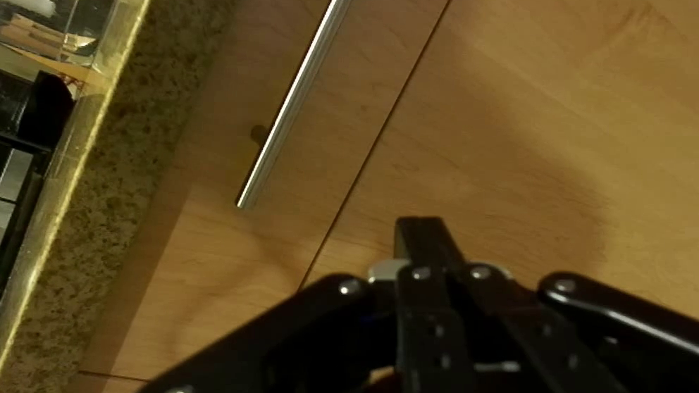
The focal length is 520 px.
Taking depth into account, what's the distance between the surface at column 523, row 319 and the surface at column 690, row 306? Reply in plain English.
Just about 64.3 cm.

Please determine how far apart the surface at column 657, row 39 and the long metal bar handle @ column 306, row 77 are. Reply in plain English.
Straight line: 30.9 cm.

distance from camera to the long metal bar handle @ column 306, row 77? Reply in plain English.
The long metal bar handle @ column 306, row 77 sits about 27.9 cm away.

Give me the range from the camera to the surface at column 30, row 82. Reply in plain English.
It's roughly 80.0 cm from the lens.

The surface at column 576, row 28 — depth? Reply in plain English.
I'd estimate 38.4 cm.

